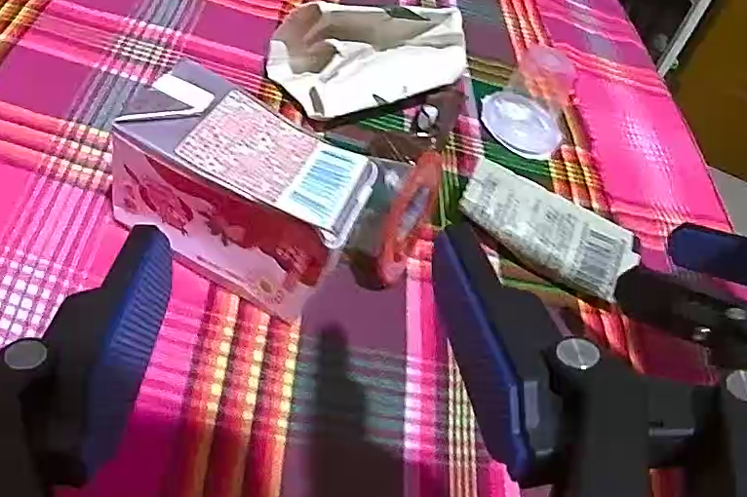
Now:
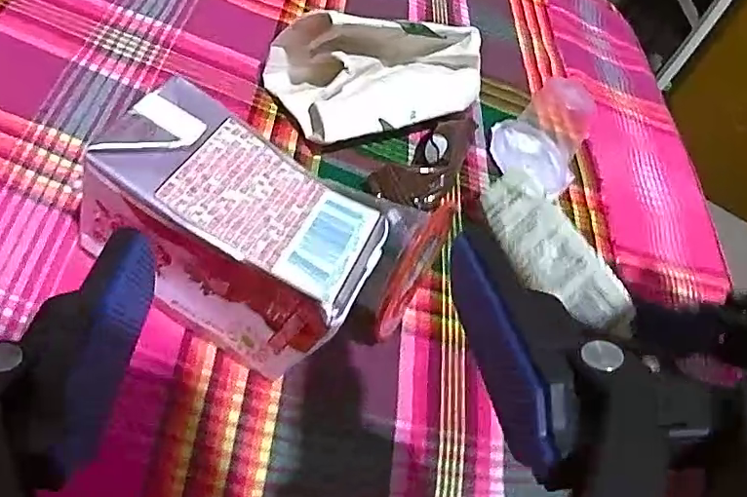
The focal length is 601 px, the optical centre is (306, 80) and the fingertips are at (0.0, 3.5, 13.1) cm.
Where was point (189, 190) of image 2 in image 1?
[203, 146]
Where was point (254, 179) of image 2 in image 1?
[257, 137]
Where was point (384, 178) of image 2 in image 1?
[381, 146]
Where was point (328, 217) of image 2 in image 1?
[323, 163]
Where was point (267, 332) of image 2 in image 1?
[280, 273]
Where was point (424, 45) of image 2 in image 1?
[410, 27]
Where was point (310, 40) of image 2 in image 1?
[305, 31]
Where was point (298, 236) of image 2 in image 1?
[298, 178]
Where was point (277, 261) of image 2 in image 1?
[279, 197]
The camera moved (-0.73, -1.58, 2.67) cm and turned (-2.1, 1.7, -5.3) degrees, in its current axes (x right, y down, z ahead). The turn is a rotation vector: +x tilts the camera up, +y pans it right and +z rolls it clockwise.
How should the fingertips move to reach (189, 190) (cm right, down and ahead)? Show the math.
In image 1: (203, 146)
Lens distortion: small
With the camera's turn undone = (203, 146) rotated by (2.1, -1.7, 5.3) degrees = (180, 113)
Shift in y = 113 − 190 = -77 px
Pixels from centre = 113 − 80 = 33 px
Depth = (focal length × move down − pixels from centre × move ahead) / shift = (601 × (-1.58) − 33 × 2.67) / (-77) = (-949.58 − 88.11) / (-77) = -1037.69 / (-77) = 13.5 cm
Right of the camera = (x − centre x) × depth / focal length = (189 − 306) × 13.5 / 601 = -2.6 cm
Down from the camera = (y − centre y) × depth / focal length = (190 − 80) × 13.5 / 601 = 2.5 cm
From the fingertips = (right, down, depth) − fingertips = (-2.6, 2.5, 13.5) − (0.0, 3.5, 13.1) = (-2.6, -1.0, 0.4) cm
Would closing now pinch that exact spot? maybe
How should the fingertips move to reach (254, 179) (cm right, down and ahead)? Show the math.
In image 1: (257, 137)
Lens distortion: small
With the camera's turn undone = (257, 137) rotated by (2.1, -1.7, 5.3) degrees = (235, 109)
Shift in y = 109 − 179 = -70 px
Pixels from centre = 109 − 80 = 29 px
Depth = (focal length × move down − pixels from centre × move ahead) / shift = (601 × (-1.58) − 29 × 2.67) / (-70) = (-949.58 − 77.43) / (-70) = -1027.01 / (-70) = 14.7 cm
Right of the camera = (x − centre x) × depth / focal length = (254 − 306) × 14.7 / 601 = -1.3 cm
Down from the camera = (y − centre y) × depth / focal length = (179 − 80) × 14.7 / 601 = 2.4 cm
From the fingertips = (right, down, depth) − fingertips = (-1.3, 2.4, 14.7) − (0.0, 3.5, 13.1) = (-1.3, -1.1, 1.6) cm
Would closing now pinch that exact spot? no
